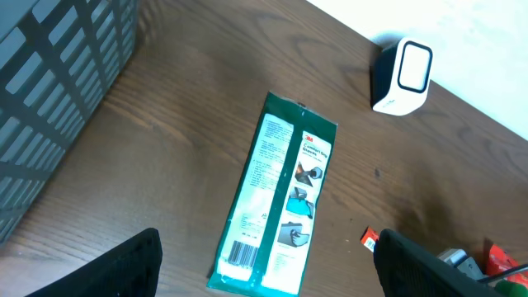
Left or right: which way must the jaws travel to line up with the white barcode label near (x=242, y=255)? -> Left.
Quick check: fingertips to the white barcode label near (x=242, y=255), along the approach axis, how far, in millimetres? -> 194mm.
